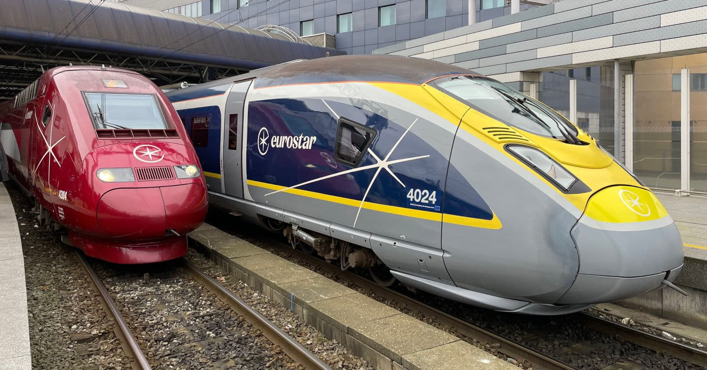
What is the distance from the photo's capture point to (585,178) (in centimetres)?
438

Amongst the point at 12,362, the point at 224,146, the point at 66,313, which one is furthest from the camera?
the point at 224,146

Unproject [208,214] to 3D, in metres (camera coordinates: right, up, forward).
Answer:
(-3.31, -0.68, 11.79)

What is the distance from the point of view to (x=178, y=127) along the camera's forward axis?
25.6 ft

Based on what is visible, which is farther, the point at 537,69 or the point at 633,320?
the point at 537,69

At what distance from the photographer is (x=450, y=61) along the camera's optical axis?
1477 cm

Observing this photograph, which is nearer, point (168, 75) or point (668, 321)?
point (668, 321)

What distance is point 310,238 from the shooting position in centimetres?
681

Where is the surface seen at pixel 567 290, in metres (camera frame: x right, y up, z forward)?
(1.76, -0.86, 4.25)

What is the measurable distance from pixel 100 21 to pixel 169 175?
46.5 feet

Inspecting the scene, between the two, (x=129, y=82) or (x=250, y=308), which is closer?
(x=250, y=308)

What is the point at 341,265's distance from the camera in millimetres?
6691

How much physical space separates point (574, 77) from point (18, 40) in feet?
54.3

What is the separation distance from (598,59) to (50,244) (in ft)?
37.1

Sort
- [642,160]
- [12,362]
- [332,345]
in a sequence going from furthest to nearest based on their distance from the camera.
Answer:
1. [642,160]
2. [332,345]
3. [12,362]

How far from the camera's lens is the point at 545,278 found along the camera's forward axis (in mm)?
4277

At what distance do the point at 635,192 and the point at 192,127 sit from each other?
8.17 m

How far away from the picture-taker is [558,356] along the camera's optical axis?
4.81 m

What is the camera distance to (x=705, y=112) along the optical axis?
1074cm

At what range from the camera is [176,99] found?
37.1 feet

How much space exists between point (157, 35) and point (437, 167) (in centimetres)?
1804

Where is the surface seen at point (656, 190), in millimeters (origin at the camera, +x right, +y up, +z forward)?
(6862, -128, 11695)

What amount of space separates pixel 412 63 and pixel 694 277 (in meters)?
3.97
